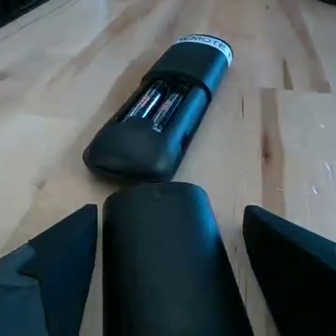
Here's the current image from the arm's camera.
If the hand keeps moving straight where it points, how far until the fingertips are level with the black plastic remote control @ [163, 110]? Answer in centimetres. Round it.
5

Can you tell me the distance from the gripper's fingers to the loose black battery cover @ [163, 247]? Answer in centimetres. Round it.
2

